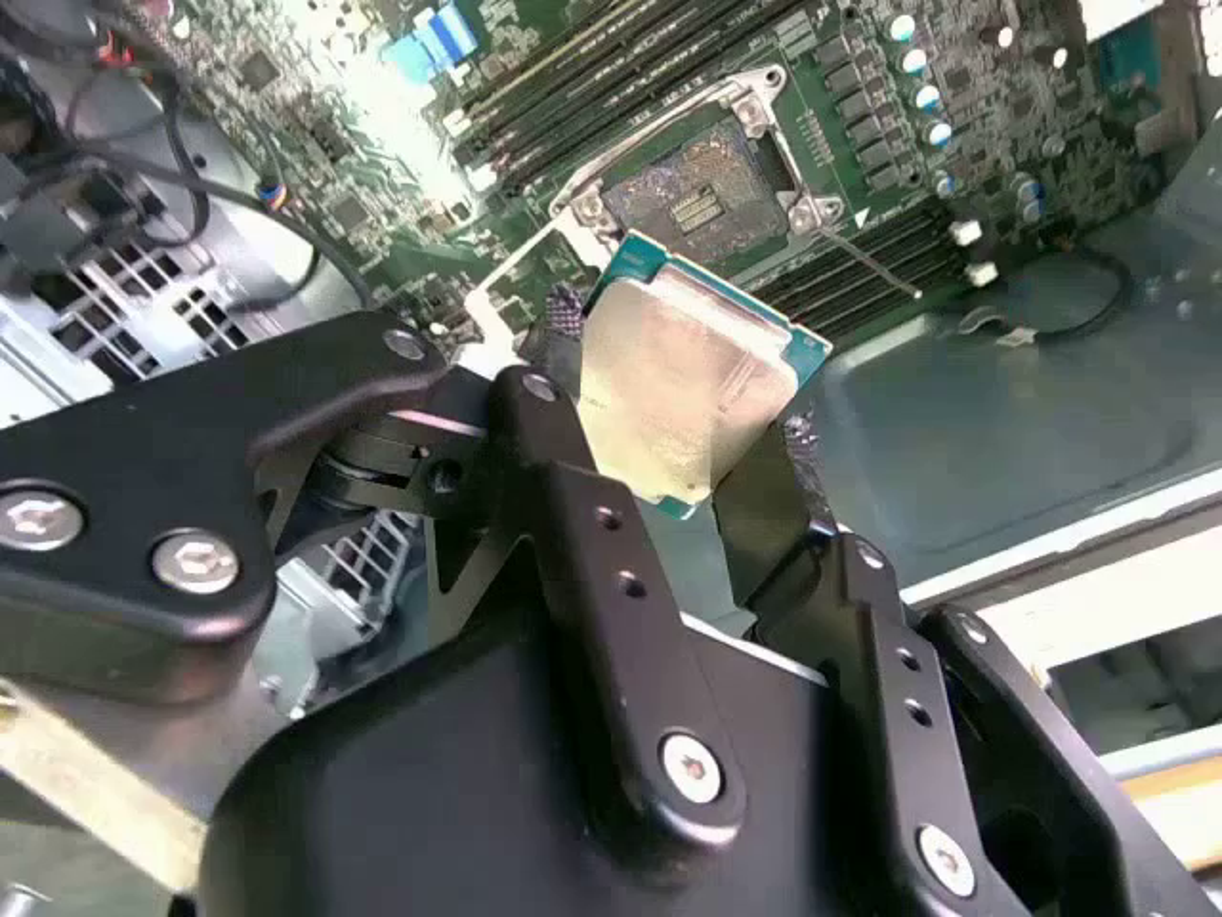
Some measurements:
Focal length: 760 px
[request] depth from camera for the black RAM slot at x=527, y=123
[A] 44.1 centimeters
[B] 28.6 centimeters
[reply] B
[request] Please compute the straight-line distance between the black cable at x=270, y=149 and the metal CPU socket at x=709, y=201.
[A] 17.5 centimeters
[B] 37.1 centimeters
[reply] A
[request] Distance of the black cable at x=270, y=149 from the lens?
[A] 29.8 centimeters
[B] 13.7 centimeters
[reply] A
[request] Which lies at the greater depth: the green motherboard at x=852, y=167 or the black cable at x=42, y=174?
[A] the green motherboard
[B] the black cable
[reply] A
